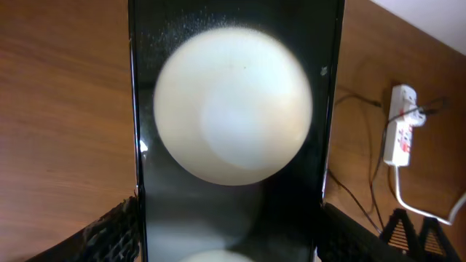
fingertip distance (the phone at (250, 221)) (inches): 0.3
